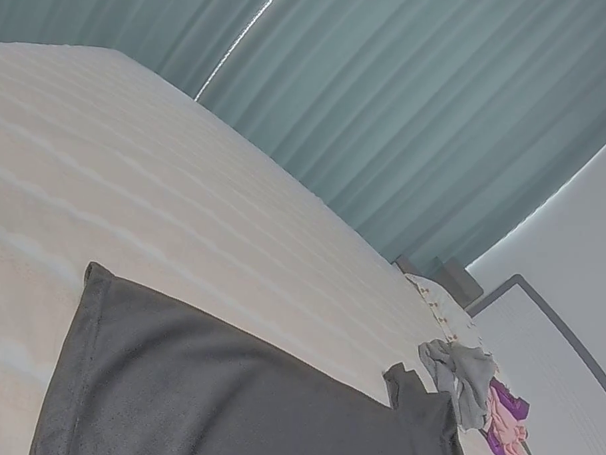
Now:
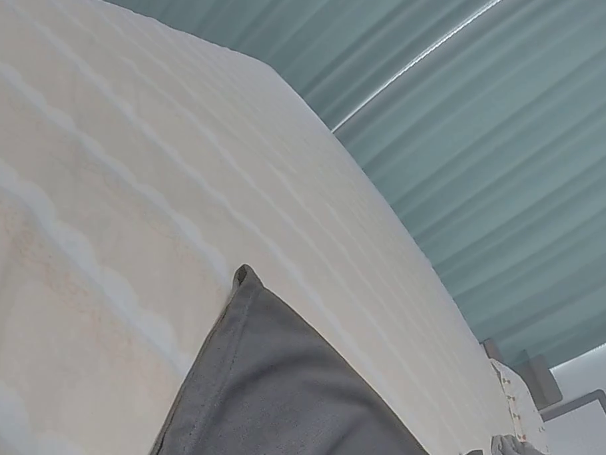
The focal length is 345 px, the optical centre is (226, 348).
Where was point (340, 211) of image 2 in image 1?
[206, 176]
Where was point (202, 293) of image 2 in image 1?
[51, 302]
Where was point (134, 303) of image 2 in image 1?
out of view
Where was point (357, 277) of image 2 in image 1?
[231, 236]
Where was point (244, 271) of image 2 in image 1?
[91, 268]
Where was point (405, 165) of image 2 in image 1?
[275, 113]
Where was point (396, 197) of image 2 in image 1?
[275, 145]
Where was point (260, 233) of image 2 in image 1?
[111, 224]
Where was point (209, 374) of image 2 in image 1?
[70, 376]
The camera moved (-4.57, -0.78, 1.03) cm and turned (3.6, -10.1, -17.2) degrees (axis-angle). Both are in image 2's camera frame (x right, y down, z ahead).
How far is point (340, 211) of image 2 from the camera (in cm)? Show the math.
Same point in image 1: (206, 176)
Lens distortion: too large to triangulate
Estimated depth ≈ 52.0 cm
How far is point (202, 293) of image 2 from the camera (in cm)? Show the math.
Same point in image 1: (51, 302)
Lens distortion: too large to triangulate
Estimated depth ≈ 20.7 cm
